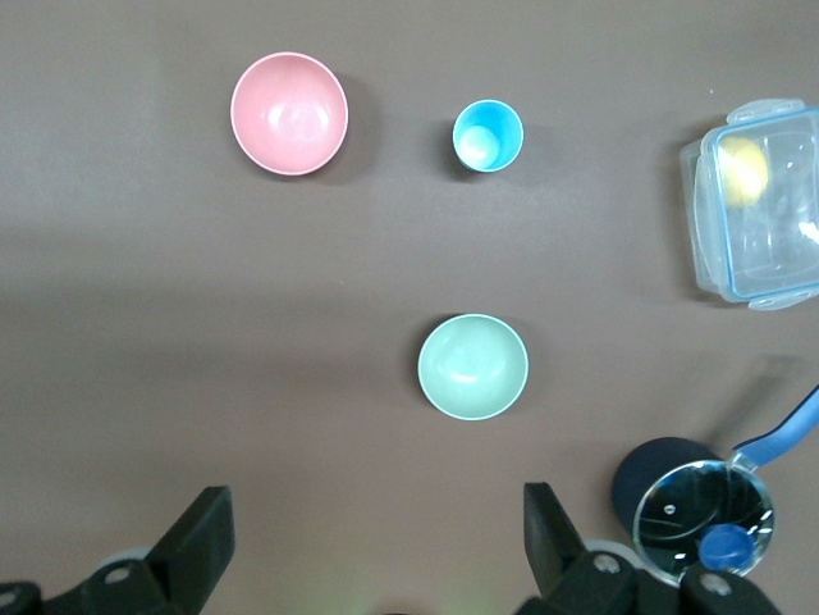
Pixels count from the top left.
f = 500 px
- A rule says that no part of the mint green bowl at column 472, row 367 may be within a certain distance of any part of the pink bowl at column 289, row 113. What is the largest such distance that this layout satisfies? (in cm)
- 24.3 cm
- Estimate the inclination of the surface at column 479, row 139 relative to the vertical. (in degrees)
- 88 deg
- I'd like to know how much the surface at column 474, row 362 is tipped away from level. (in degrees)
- 4 deg
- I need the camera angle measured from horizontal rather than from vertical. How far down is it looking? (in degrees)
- 81 deg
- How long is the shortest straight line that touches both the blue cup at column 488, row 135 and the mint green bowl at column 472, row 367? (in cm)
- 17.5 cm
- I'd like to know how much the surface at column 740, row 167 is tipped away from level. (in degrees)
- 6 deg
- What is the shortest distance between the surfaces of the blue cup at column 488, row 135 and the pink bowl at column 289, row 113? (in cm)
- 12.7 cm
